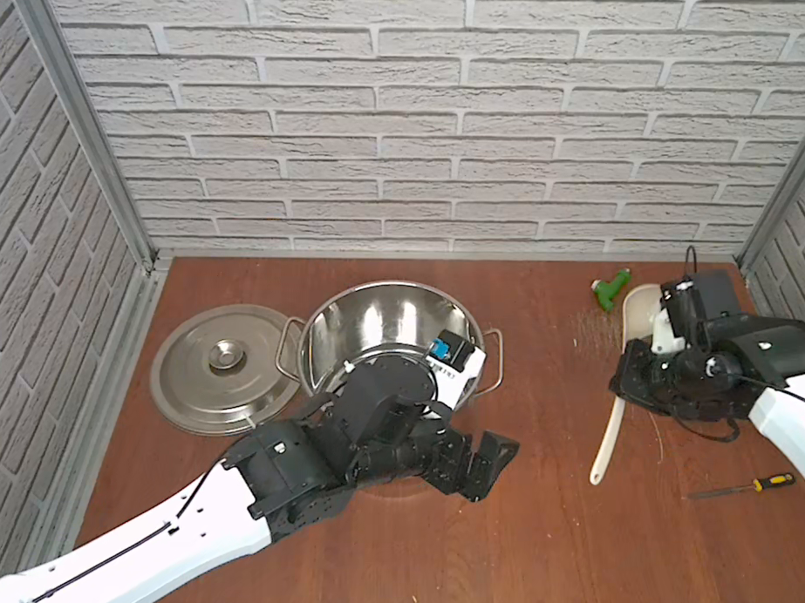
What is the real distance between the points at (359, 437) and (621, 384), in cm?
34.4
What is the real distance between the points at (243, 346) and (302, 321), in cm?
19.8
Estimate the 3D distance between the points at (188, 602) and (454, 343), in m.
0.541
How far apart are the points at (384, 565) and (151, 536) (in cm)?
47.4
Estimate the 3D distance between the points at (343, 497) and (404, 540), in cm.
40.2
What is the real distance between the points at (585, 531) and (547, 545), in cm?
6.0
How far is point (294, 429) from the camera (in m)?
0.533
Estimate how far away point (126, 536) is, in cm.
45.0
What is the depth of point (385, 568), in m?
0.856
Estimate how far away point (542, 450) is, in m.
0.976
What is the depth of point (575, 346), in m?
1.104
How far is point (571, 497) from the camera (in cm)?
92.8
